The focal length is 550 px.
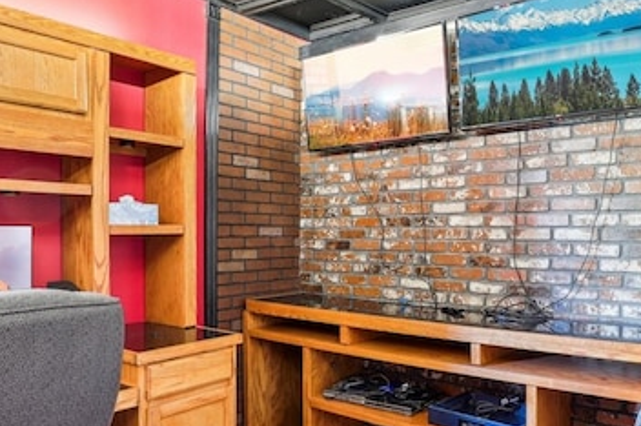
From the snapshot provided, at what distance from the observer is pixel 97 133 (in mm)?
2480

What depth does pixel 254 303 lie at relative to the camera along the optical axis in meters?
3.22

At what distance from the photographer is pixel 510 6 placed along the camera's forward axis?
2717mm

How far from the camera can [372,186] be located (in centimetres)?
340

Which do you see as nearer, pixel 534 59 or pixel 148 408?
pixel 148 408

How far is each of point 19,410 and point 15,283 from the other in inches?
51.7

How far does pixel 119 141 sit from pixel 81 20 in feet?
1.98

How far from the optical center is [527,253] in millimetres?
2720

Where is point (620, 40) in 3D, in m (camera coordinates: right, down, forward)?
(1.34, -0.77, 2.39)

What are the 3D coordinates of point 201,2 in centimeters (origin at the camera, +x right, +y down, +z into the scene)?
(-67, -120, 327)

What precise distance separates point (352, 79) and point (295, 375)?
1863 mm

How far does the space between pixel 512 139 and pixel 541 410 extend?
1.35m

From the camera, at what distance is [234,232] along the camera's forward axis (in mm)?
3353

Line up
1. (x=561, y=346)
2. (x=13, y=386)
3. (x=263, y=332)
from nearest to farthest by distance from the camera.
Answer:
(x=13, y=386), (x=561, y=346), (x=263, y=332)

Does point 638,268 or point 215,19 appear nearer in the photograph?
point 638,268

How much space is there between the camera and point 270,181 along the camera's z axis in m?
3.59

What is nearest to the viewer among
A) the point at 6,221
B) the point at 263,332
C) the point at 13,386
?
the point at 13,386

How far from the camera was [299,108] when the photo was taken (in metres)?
3.81

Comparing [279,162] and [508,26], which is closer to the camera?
[508,26]

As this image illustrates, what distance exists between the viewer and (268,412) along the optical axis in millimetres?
3288

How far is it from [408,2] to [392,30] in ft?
0.65

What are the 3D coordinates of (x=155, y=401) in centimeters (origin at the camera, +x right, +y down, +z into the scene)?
(-65, 76, 225)

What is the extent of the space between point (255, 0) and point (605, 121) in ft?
6.66
